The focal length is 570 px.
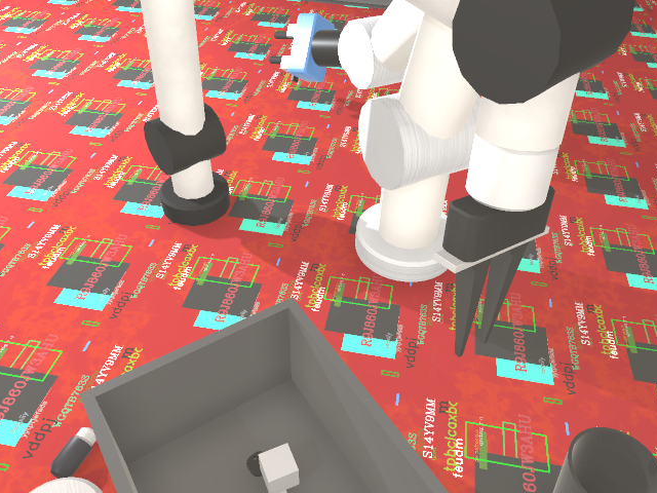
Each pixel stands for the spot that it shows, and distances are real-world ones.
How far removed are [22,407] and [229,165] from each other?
0.464 metres

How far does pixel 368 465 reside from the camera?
1.667ft

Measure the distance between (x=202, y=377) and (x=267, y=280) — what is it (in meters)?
0.218

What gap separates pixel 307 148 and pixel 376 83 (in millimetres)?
163

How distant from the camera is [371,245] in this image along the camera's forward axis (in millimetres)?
728

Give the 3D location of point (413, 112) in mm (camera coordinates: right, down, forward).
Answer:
(89, -140, 590)

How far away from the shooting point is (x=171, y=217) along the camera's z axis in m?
0.797

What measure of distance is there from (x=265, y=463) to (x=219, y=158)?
21.59 inches

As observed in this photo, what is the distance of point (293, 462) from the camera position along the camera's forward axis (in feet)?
1.684

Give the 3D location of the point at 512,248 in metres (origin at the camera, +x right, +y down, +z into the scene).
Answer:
(0.138, 0.001, 0.420)

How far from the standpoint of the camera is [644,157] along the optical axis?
959 mm

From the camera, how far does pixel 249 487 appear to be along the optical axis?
0.528 metres

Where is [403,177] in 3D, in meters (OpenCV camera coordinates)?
(0.082, -0.076, 0.614)

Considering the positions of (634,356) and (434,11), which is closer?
(434,11)

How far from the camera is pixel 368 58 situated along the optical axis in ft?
2.757

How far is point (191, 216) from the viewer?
78.5 cm

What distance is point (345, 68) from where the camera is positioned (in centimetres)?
91.3

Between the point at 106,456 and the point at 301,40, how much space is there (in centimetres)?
73.8

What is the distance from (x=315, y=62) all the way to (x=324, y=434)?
632 millimetres
